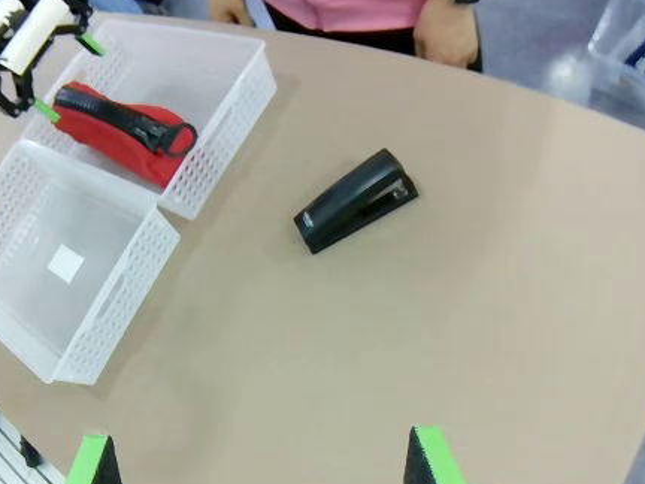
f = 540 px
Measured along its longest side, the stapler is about 11.2 cm.
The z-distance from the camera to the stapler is 47.9 cm.
